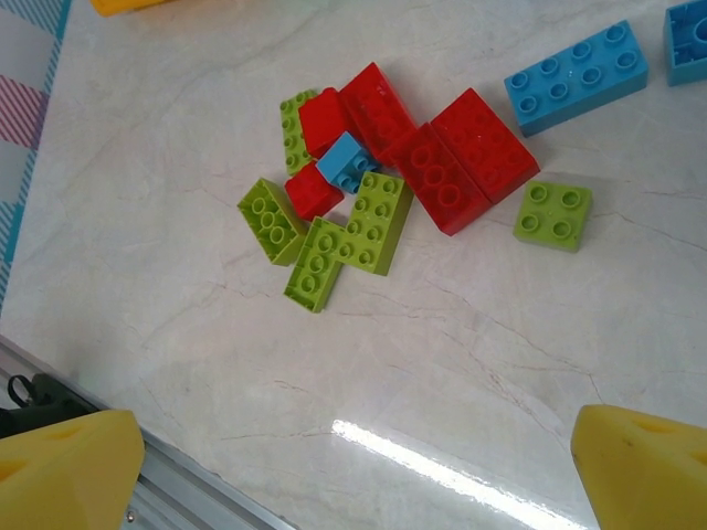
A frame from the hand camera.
Question: Grasp planning: width of the blue brick located at (602, 69)?
[a] 0.066 metres
[b] 0.035 metres
Answer: b

Question: Which one's further back, the small lime green brick located at (298, 157) or the blue brick located at (602, 69)?
[a] the small lime green brick
[b] the blue brick
Answer: a

Question: Say the depth of the lime green lego located at (554, 212).
[a] 0.138 metres
[b] 0.226 metres
Answer: b

Question: Could you tell me the width of the lime green lego located at (554, 212)?
[a] 0.048 metres
[b] 0.014 metres
[c] 0.021 metres
[d] 0.032 metres
Answer: d

Question: Estimate the distance that separates the lime green lego located at (554, 212) and the blue brick located at (602, 69).
[a] 0.039 metres
[b] 0.078 metres
[c] 0.010 metres
[d] 0.020 metres
Answer: b

